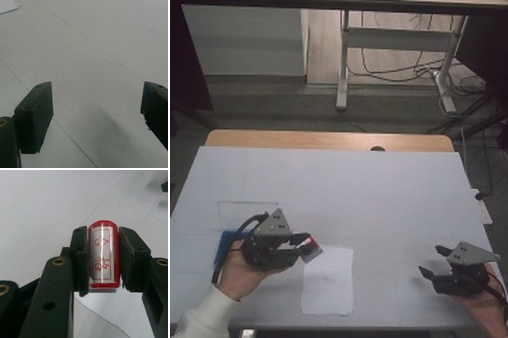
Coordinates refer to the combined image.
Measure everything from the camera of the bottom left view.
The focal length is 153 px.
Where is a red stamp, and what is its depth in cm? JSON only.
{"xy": [104, 255], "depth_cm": 10.2}
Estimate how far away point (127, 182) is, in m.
0.342
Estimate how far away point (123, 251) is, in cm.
9.9
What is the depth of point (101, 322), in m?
0.193
